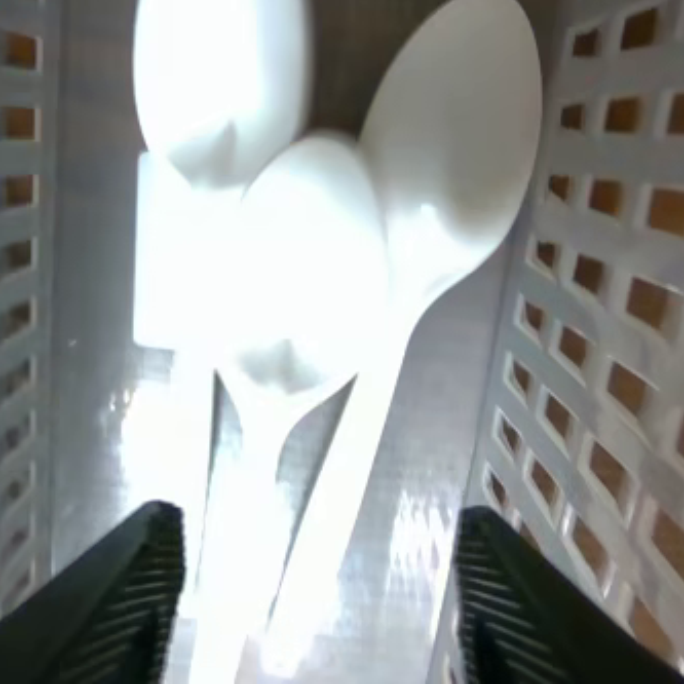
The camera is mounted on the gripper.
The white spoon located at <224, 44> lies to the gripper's left.
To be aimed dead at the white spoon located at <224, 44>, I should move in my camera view up.
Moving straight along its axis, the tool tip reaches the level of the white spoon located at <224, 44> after 0.069 meters.
